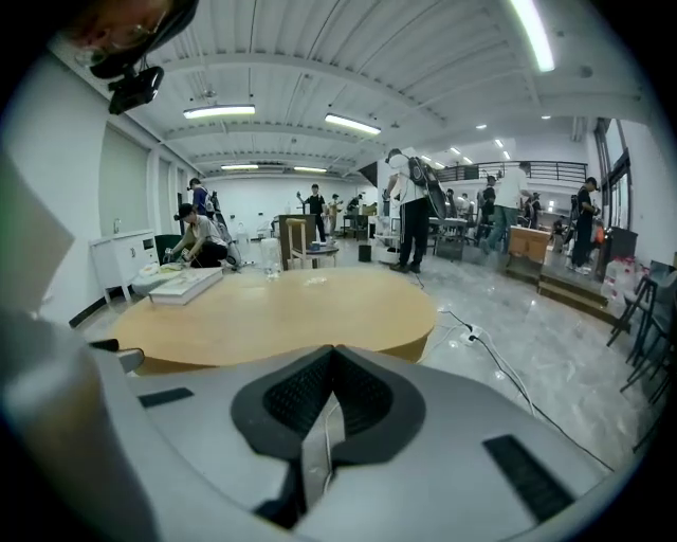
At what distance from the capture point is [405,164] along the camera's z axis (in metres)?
1.678

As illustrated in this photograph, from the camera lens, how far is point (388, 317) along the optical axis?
354 mm

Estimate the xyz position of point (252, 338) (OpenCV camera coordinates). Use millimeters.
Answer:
(-165, 140, 277)

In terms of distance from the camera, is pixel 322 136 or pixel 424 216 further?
pixel 322 136

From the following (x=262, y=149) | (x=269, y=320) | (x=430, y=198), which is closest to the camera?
(x=269, y=320)

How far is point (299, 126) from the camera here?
288.4 cm

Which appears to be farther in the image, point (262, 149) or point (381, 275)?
point (262, 149)

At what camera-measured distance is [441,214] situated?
160.9cm

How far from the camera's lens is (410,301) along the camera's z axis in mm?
423

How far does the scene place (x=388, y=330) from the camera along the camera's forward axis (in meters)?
0.306

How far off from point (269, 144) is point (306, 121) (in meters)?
1.536

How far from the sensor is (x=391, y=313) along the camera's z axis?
367 mm

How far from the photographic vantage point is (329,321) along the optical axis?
0.343 metres

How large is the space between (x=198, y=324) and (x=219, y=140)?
15.980 ft

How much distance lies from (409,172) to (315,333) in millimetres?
2074

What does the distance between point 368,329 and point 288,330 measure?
165mm

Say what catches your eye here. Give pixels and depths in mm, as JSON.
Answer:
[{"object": "coffee table", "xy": [275, 312], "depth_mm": 370}]

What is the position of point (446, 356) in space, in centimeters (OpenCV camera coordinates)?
(60.8, 49.2, 71.2)
